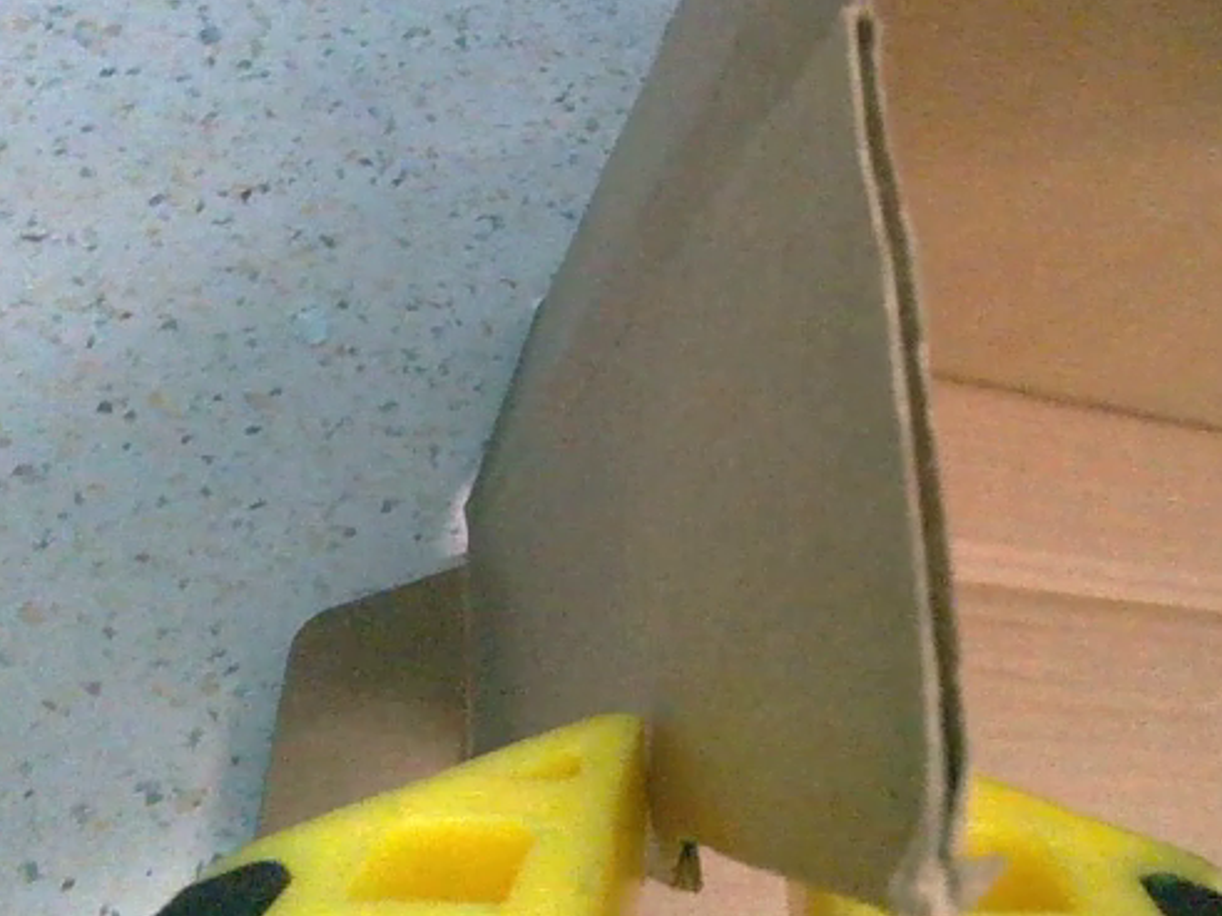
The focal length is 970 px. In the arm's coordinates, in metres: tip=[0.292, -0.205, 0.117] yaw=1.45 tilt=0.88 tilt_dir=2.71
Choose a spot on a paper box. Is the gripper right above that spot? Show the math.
Paper box: pixel (725, 446)
Where the gripper would land: (712, 772)
Error right in the picture ≈ -0.007 m
Error up in the picture ≈ 0.025 m
Picture right, in the arm's axes = (cos(yaw), sin(yaw)) = (cos(1.45), sin(1.45)) = (0.121, 0.993)
Picture up, in the arm's axes = (-sin(yaw), cos(yaw)) = (-0.993, 0.121)
Move = error right * picture right + error up * picture up = -0.007 * (0.121, 0.993) + 0.025 * (-0.993, 0.121) = (-0.026, -0.004) m
Goal = tip + move = (0.292, -0.205) + (-0.026, -0.004) = (0.266, -0.209) m
Distance to move = sqrt((-0.026)^2 + (-0.004)^2) = 0.026 m
Lined up (within 0.02 m)? 0.026 >= 0.02, so no
